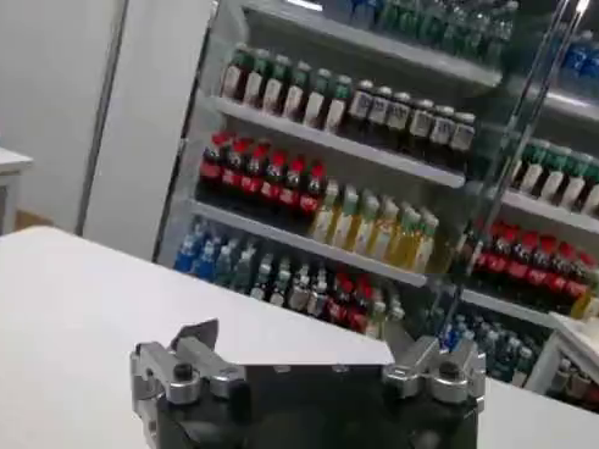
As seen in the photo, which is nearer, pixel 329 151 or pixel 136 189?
pixel 329 151

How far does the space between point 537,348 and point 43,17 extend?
102.04 inches

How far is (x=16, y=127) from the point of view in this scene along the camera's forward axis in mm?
1994

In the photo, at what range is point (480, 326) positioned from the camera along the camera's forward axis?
1519 mm

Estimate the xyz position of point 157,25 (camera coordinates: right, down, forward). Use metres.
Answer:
(-0.675, -0.948, 1.885)

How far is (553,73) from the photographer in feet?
3.961

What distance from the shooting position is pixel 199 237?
1526 mm

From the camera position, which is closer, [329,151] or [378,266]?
[378,266]

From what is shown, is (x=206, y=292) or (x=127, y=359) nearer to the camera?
(x=127, y=359)

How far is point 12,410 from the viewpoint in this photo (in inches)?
12.45

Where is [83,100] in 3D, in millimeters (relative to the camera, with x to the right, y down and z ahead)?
(-1080, -618, 1956)

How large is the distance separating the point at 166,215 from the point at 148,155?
2.661 ft

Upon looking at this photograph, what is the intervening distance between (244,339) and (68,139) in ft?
6.303

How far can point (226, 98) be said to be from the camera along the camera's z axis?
4.488 feet

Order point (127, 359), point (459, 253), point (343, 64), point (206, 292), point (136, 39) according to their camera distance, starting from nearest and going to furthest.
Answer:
1. point (127, 359)
2. point (206, 292)
3. point (459, 253)
4. point (343, 64)
5. point (136, 39)

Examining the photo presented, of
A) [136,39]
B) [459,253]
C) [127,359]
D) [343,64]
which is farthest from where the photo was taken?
[136,39]

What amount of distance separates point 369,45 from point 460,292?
85.3 centimetres

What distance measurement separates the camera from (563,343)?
1.190 metres

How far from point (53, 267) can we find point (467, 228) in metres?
1.152

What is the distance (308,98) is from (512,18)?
72.0cm

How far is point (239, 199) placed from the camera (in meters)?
1.433

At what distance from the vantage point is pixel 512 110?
122.1 cm

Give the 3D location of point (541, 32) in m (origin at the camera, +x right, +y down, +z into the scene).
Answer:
(0.699, -0.558, 1.205)
